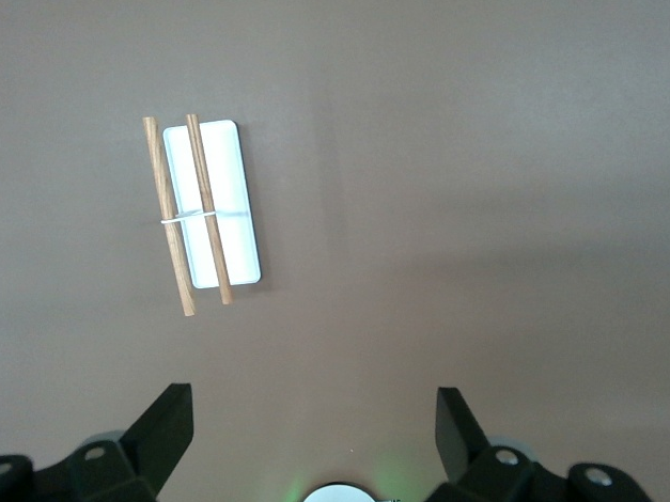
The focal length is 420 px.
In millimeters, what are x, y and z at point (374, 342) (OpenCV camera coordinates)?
(63, 145, 654)

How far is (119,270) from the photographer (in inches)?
25.50

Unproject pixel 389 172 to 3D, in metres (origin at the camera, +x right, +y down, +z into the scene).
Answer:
(0.079, -0.113, 0.598)

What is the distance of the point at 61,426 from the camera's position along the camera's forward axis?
71.1cm

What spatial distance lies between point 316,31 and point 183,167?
0.267m

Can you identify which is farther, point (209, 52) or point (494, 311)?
point (494, 311)

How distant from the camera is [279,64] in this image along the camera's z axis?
0.575 m

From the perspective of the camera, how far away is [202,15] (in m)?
0.566

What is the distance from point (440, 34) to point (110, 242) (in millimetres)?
569

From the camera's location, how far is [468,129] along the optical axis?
581 mm

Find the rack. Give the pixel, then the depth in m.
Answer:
[204, 212], 0.520 m

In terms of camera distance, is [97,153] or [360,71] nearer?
[360,71]

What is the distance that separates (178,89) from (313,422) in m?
0.557

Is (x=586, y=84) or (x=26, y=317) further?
(x=26, y=317)

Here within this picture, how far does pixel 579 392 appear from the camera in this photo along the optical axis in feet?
2.153

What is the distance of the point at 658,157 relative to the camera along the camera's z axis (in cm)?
57.7

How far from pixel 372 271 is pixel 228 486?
464 millimetres

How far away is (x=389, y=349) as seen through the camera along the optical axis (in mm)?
655
